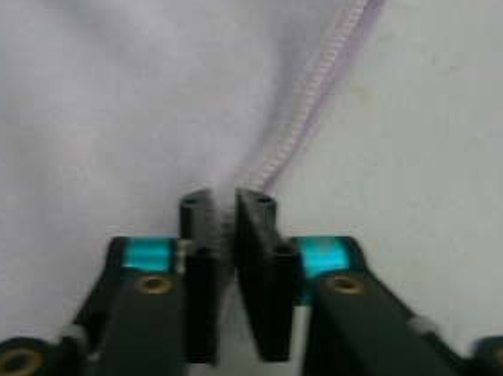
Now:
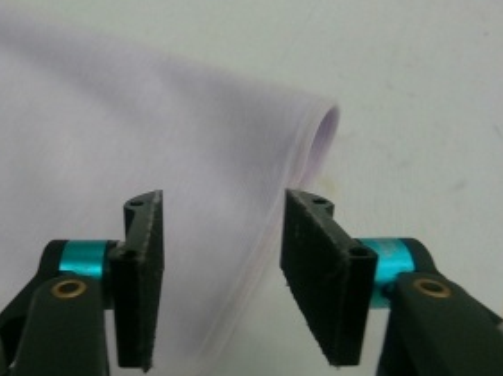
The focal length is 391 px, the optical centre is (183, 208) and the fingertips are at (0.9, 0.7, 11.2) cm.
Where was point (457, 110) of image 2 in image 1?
out of view
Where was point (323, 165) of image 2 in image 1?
[355, 70]
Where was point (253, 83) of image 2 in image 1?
out of view
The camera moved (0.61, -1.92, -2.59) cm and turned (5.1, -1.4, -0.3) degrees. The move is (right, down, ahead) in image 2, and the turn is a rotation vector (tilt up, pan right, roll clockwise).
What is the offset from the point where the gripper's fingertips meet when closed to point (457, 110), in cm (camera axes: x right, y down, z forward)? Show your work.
Same point in image 1: out of view, so can't triangulate
Estimated depth ≈ 18.8 cm
Right of the camera ≈ 13.3 cm
Down from the camera ≈ -4.8 cm
From the fingertips = (right, down, depth) − fingertips = (13.3, -4.8, 18.8) − (0.9, 0.7, 11.2) = (12.4, -5.5, 7.6) cm
Would the fingertips close on that exact spot? no
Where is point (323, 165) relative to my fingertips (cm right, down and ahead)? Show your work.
Same point in image 1: (355, 70)
Lens distortion: small
With the camera's turn undone = (355, 70) rotated by (-5.1, 1.4, 0.3) degrees = (362, 108)
Shift in y = 108 − 165 = -57 px
Pixels from centre = 108 − 208 = -100 px
Depth = (focal length × move down − pixels from centre × move ahead) ÷ shift = (391 × (-1.92) − (-100) × (-2.59)) ÷ (-57) = (-750.72 − 259) ÷ (-57) = -1009.72 ÷ (-57) = 17.7 cm
Right of the camera = (x − centre x) × depth ÷ focal length = (323 − 183) × 17.7 ÷ 391 = 6.3 cm
Down from the camera = (y − centre y) × depth ÷ focal length = (165 − 208) × 17.7 ÷ 391 = -1.9 cm
From the fingertips = (right, down, depth) − fingertips = (6.3, -1.9, 17.7) − (0.9, 0.7, 11.2) = (5.4, -2.6, 6.5) cm
Would the fingertips close on that exact spot? no
